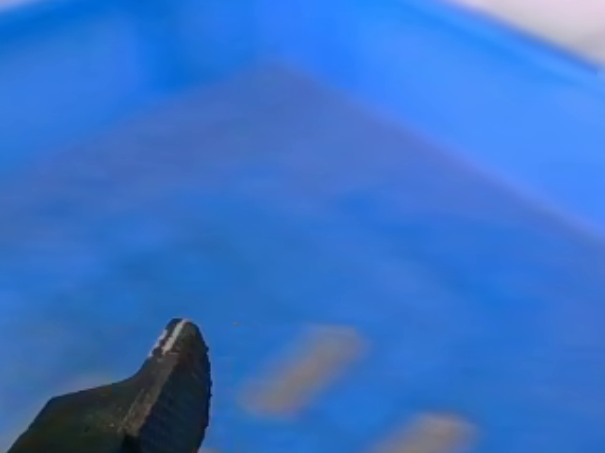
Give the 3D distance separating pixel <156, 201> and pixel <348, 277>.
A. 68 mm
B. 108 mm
B.
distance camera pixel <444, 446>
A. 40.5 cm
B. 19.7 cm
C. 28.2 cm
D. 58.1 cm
C.
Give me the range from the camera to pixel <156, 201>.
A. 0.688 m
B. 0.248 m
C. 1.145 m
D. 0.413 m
D.
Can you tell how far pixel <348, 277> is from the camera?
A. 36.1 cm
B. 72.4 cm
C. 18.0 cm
A.
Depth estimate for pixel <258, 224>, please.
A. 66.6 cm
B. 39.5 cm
B.
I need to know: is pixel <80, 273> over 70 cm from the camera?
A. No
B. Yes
A.
